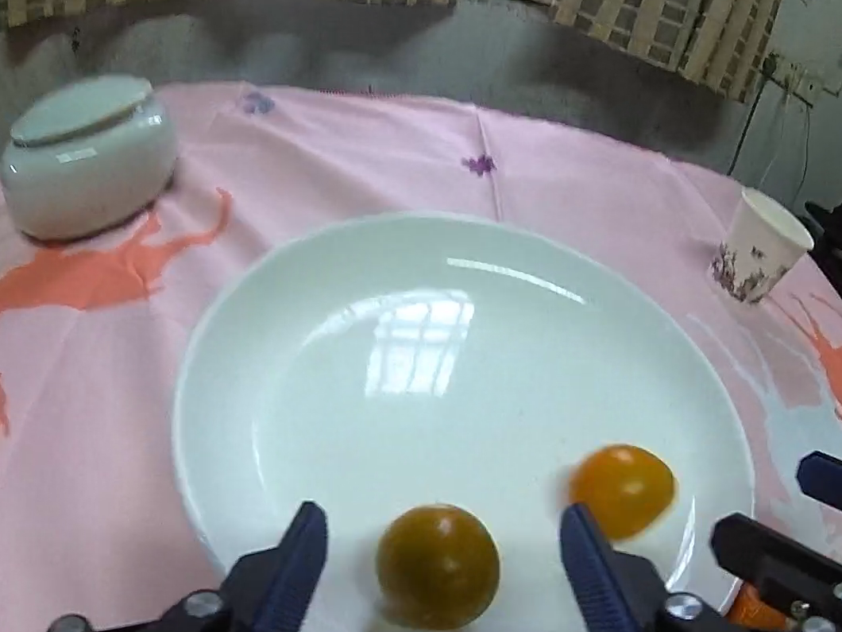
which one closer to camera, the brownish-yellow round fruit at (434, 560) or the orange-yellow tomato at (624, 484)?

The brownish-yellow round fruit

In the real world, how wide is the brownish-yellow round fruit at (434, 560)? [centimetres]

Around 3.7 centimeters

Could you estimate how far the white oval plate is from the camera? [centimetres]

Around 23.2 centimeters

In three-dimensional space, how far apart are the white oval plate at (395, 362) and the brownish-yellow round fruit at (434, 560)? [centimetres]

Around 11.7 centimeters

